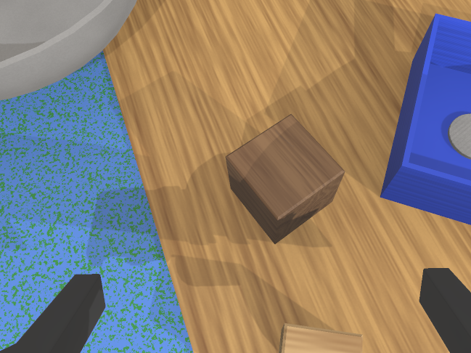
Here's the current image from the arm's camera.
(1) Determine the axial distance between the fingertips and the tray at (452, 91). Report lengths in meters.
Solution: 0.086m
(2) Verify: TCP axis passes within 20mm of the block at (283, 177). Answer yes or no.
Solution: No
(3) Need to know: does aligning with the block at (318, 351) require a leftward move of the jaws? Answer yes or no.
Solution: No
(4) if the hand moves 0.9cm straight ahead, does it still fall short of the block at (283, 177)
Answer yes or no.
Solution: Yes
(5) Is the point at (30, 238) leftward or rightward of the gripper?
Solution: Left
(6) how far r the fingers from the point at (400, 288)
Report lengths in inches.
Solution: 2.5in
